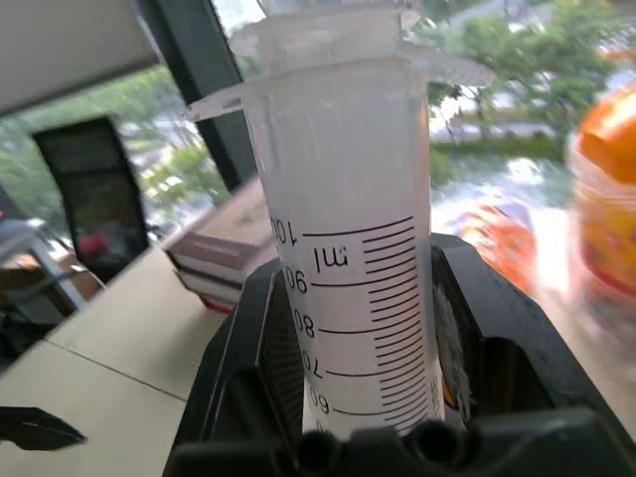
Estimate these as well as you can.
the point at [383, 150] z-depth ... 6.8 cm
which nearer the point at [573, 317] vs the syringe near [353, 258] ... the syringe near [353, 258]
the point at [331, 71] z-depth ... 6.4 cm
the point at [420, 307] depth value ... 8.1 cm
